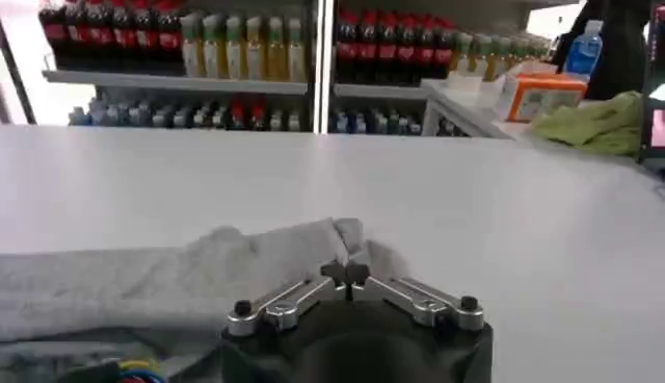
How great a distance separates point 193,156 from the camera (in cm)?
45.9

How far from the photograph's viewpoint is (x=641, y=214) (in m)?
0.403

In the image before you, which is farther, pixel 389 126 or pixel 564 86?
pixel 389 126

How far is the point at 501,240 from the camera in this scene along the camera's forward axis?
0.337m

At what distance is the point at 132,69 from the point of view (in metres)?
1.180

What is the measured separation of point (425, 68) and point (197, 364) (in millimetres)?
1297

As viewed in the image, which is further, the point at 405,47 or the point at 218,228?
the point at 405,47

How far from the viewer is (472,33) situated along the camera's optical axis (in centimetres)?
130.8

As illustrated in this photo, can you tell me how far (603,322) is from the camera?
0.829 ft

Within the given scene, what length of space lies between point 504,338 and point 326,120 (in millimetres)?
1054

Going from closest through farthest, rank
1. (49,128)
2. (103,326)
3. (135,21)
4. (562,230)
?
(103,326), (562,230), (49,128), (135,21)

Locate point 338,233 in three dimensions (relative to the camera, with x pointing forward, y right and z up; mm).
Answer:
(300, 1, -31)

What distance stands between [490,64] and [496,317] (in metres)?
1.288

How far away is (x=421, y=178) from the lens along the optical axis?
1.468 feet

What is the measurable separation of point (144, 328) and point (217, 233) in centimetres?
10.5

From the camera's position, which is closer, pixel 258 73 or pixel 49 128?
pixel 49 128

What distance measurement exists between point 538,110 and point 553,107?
0.030 meters

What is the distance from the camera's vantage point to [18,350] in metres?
0.196

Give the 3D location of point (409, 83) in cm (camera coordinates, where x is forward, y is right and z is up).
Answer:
(130.1, 27.8, 43.1)

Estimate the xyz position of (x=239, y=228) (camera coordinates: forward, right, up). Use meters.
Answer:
(0.321, -0.091, -0.028)

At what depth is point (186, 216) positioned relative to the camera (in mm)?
334

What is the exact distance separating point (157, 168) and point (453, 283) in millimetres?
361

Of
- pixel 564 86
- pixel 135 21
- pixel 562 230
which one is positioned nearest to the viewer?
pixel 562 230
